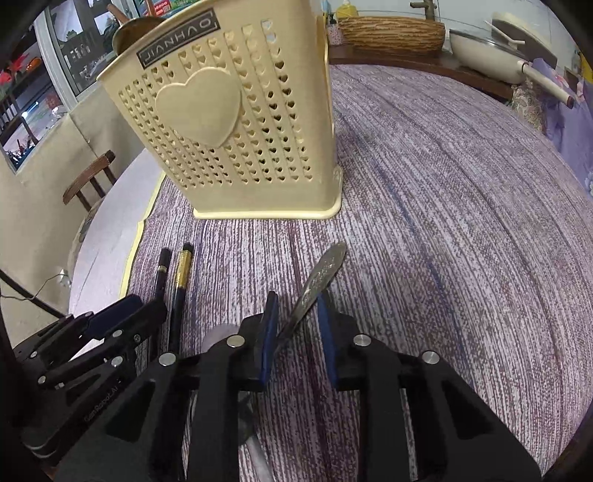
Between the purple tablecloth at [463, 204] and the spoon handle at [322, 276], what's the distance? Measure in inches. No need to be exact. 5 in
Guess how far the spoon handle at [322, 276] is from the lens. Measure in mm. 135 mm.
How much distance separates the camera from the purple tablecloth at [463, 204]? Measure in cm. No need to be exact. 14 cm, roughly.
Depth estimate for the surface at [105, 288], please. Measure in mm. Somewhere near 171 mm.
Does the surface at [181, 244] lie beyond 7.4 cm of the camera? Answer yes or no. Yes
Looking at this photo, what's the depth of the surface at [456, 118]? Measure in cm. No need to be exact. Roughly 22 cm.
